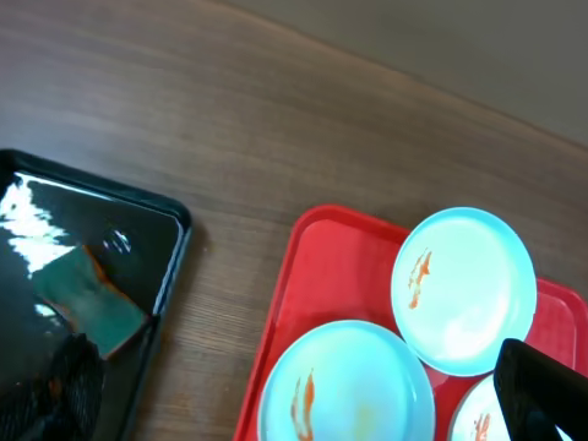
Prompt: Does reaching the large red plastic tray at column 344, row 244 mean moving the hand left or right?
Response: From the hand's current position, the large red plastic tray at column 344, row 244 is to the right.

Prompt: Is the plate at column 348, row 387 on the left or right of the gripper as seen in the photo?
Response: Relative to the gripper, the plate at column 348, row 387 is on the right.

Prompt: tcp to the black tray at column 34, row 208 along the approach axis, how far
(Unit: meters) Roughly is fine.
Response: To be level with the black tray at column 34, row 208, the gripper must still advance 0.26 meters.

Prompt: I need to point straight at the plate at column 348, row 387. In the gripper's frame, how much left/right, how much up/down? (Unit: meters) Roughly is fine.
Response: To center the plate at column 348, row 387 on the tool axis, the gripper moves 0.05 meters to the right and 0.26 meters down.

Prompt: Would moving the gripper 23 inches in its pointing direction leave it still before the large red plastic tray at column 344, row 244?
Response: No

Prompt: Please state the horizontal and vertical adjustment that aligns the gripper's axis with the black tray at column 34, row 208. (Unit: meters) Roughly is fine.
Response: To center the black tray at column 34, row 208 on the tool axis, the gripper moves 0.24 meters to the left and 0.08 meters down.

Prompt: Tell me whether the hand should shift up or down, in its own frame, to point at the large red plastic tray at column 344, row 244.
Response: In gripper coordinates, the vertical direction toward the large red plastic tray at column 344, row 244 is down.

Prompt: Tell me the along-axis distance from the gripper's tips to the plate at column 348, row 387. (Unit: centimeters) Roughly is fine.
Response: In the gripper's forward direction, the gap from the tips to the plate at column 348, row 387 measures 22 centimeters.

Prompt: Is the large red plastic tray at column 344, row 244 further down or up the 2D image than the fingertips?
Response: In the 2D image, the large red plastic tray at column 344, row 244 appears further up.

